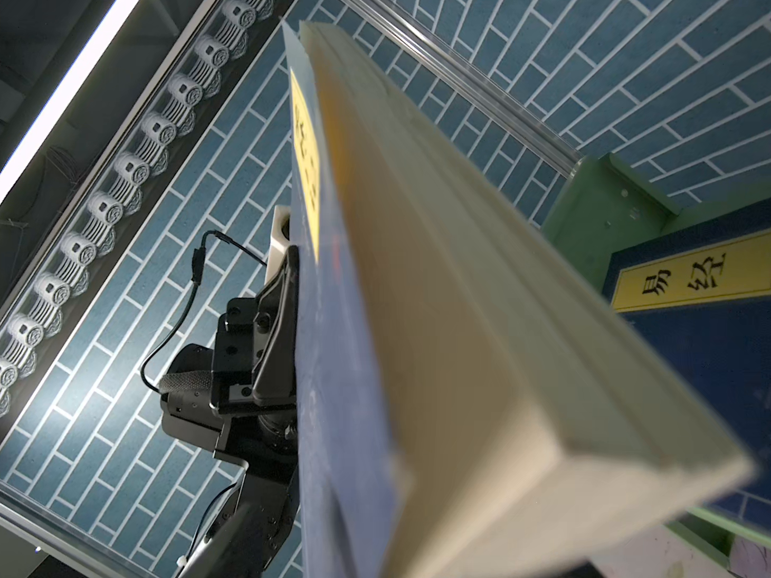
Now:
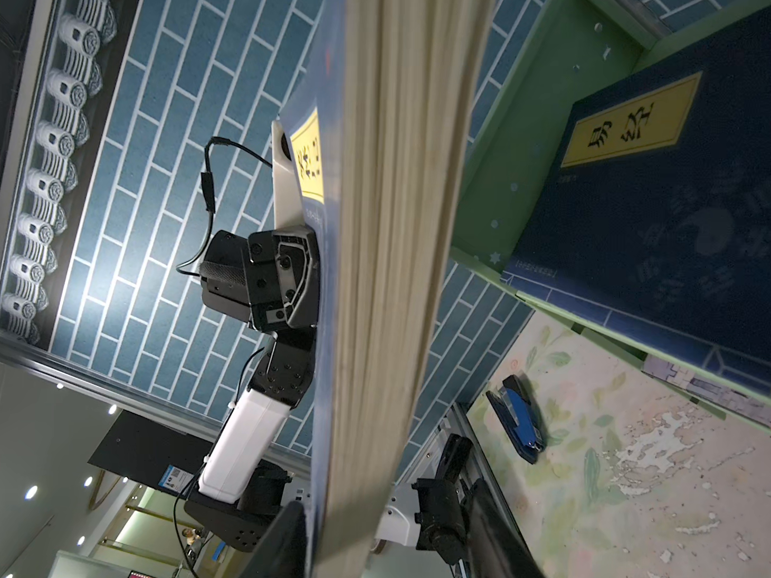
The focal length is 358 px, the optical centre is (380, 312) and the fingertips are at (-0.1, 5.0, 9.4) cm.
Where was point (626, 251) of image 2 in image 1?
[739, 415]
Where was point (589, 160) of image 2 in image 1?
[648, 307]
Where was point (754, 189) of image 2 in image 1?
out of view
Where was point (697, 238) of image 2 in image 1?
out of view
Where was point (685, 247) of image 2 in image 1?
out of view
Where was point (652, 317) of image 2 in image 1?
out of view
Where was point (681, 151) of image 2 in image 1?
out of view
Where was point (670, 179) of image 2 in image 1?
out of view
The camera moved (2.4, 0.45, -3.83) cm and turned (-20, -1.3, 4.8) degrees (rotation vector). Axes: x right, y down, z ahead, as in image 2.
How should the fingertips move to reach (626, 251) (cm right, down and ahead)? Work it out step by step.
Same point in image 1: (739, 415)
Lens distortion: small
Corrected for the turn = (739, 415) rotated by (20, 1.3, -4.8) degrees = (749, 258)
Parallax in x = 749 - 626 = 123 px
Pixels from centre = 749 - 380 = 369 px
Depth = (focal length × move right - pixels from centre × move ahead) / parallax = (358 × 2.4 - 369 × (-3.83)) / 123 = (859.2 - (-1413.27)) / 123 = 2272.47 / 123 = 18.5 cm
Right of the camera ≈ 12.7 cm
Down from the camera ≈ -3.0 cm
Offset = (right, down, depth) - fingertips = (12.7, -3.0, 18.5) - (-0.1, 5.0, 9.4) = (12.8, -8.0, 9.1) cm
If I closed now, would that point be between the fingertips? no
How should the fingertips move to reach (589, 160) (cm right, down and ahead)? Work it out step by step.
Same point in image 1: (648, 307)
Lens distortion: small
Corrected for the turn = (648, 307) rotated by (20, 1.3, -4.8) degrees = (677, 149)
Parallax in x = 677 - 589 = 88 px
Pixels from centre = 677 - 380 = 297 px
Depth = (focal length × move right - pixels from centre × move ahead) / parallax = (358 × 2.4 - 297 × (-3.83)) / 88 = (859.2 - (-1137.51)) / 88 = 1996.71 / 88 = 22.7 cm
Right of the camera ≈ 13.2 cm
Down from the camera ≈ -9.0 cm
Offset = (right, down, depth) - fingertips = (13.2, -9.0, 22.7) - (-0.1, 5.0, 9.4) = (13.3, -14.0, 13.3) cm
If I closed now, would that point be between the fingertips? no
